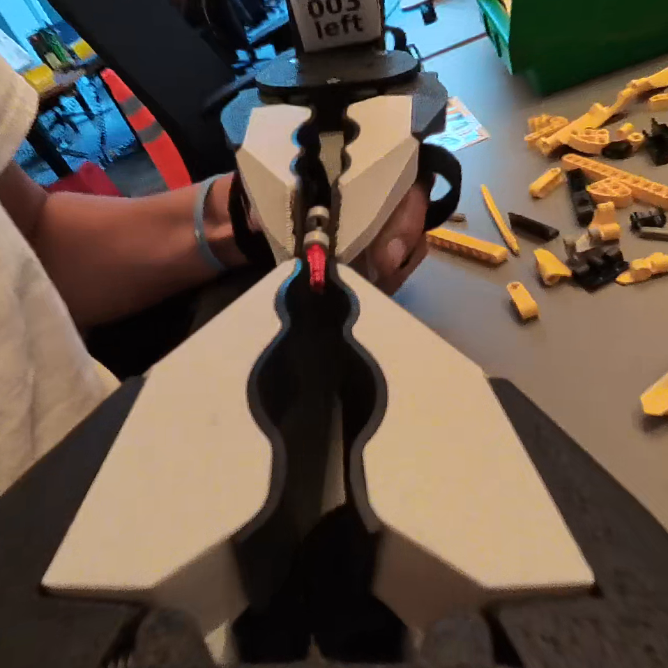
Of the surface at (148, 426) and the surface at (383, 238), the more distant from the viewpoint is the surface at (383, 238).
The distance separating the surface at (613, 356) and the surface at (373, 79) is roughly 152 mm.
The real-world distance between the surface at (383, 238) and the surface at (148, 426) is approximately 166 mm.
